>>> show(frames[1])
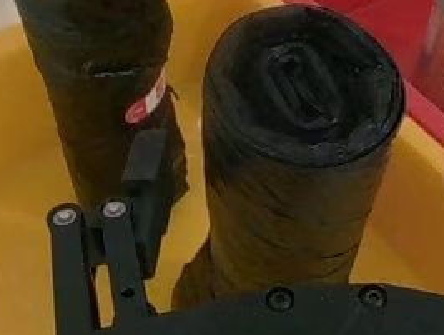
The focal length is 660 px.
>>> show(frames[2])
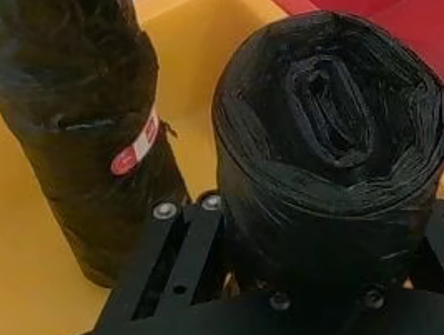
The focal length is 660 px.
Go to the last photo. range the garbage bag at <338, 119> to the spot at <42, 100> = 9.8 cm.
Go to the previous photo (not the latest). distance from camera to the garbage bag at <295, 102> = 13.9 cm.
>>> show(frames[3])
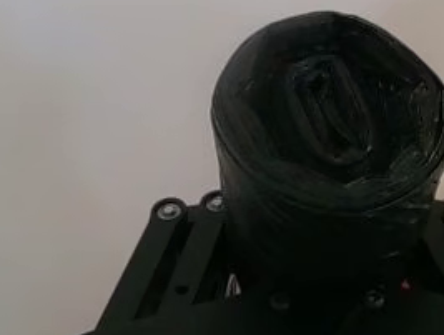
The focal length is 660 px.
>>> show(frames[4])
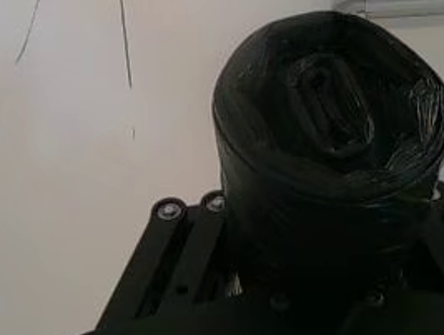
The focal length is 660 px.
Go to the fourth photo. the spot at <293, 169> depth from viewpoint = 10.7 cm.
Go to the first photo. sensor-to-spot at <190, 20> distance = 32.5 cm.
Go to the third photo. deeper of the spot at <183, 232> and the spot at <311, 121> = The spot at <183, 232>.
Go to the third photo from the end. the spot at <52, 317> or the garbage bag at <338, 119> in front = The garbage bag at <338, 119>.
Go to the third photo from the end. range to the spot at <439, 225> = 14.3 cm.
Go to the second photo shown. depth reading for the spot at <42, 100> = 18.1 cm.
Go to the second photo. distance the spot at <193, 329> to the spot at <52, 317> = 17.4 cm.
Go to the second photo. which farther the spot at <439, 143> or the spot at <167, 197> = The spot at <167, 197>.
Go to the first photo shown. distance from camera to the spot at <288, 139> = 13.3 cm.
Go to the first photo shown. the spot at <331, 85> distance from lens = 14.1 cm.
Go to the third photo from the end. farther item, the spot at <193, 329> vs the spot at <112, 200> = The spot at <112, 200>.
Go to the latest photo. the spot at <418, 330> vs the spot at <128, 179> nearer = The spot at <418, 330>.
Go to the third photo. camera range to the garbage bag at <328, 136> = 11.4 cm.
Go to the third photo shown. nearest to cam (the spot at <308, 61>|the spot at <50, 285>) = The spot at <308, 61>.
